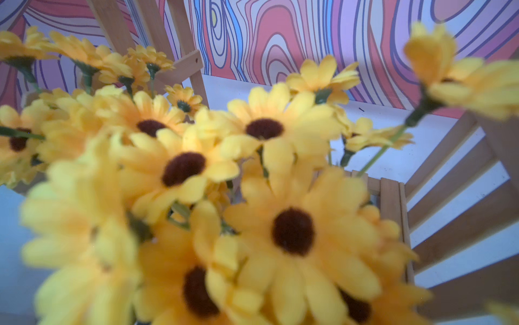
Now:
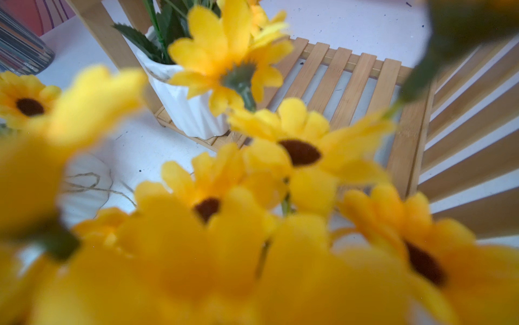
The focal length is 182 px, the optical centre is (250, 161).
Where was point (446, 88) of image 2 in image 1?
[417, 211]
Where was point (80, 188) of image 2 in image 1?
out of view
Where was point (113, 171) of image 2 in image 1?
out of view
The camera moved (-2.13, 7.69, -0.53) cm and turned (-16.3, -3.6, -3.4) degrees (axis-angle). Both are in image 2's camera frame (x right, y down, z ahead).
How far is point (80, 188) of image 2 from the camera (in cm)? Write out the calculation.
Match in image 1: out of view, so can't triangulate
Depth ≈ 17.3 cm
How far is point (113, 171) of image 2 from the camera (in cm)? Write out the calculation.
Match in image 1: out of view, so can't triangulate
Depth ≈ 22.2 cm
